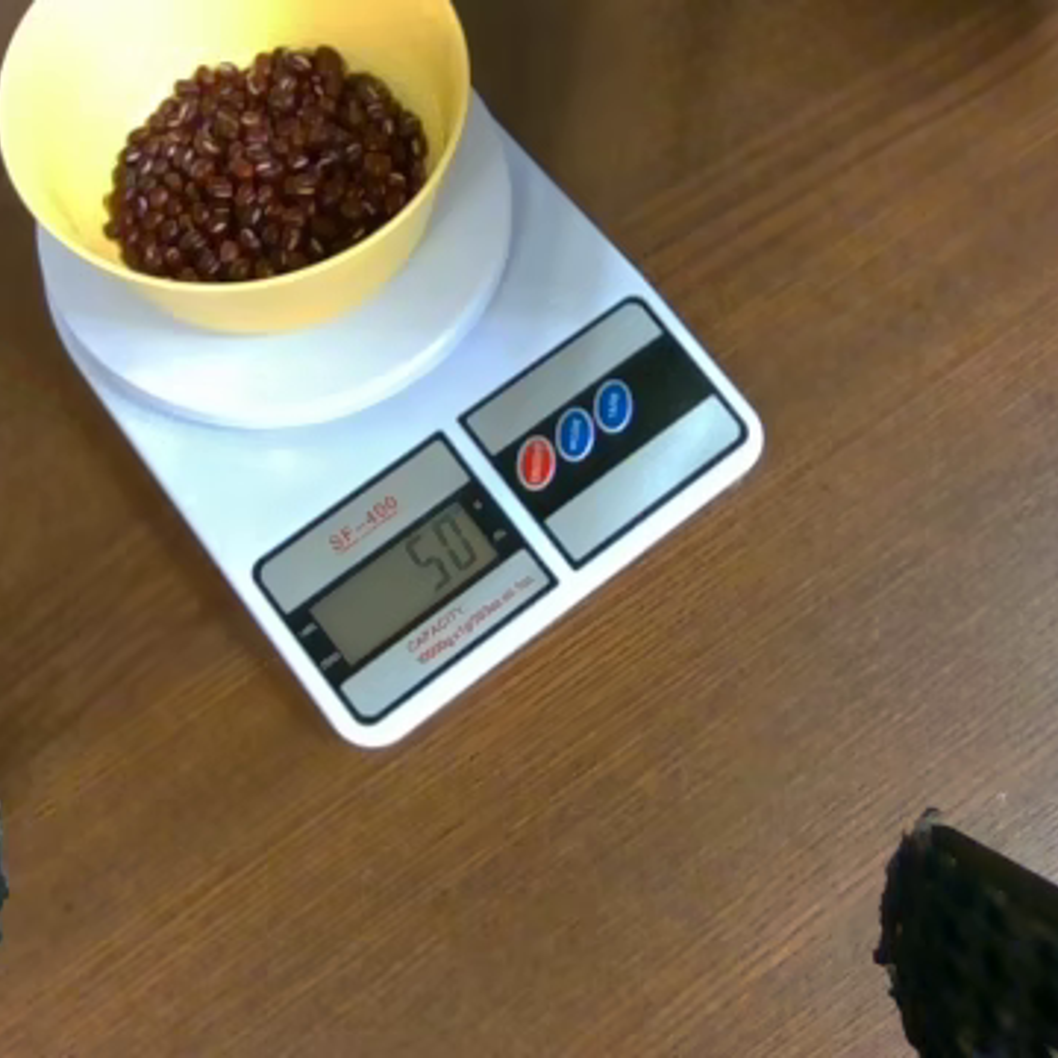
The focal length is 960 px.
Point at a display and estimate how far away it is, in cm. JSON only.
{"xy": [439, 553], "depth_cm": 27.1}
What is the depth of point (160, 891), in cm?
26.5
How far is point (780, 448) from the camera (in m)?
0.297
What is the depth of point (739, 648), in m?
0.280
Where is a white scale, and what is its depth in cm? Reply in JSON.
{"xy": [433, 456], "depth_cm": 27.6}
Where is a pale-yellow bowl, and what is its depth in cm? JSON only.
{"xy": [98, 57], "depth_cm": 26.6}
